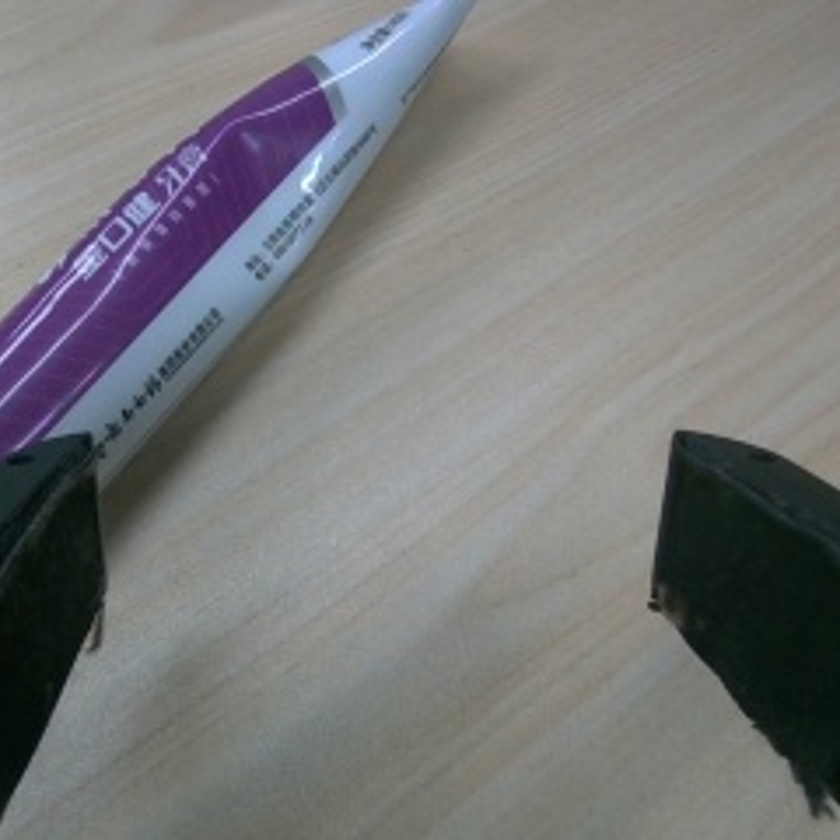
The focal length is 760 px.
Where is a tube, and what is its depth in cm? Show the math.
Pixel: (134, 313)
Edges: (92, 231), (219, 352)
Span in pixels = √((219 - 92)² + (352 - 231)²) = 175 px
Physical span ≈ 3.0 cm
Distance from the camera = focal length × physical span / span in pixels = 760 × 3.0 / 175 = 13.0 cm
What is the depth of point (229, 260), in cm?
14.0
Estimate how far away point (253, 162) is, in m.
0.147
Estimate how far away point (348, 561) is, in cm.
13.2
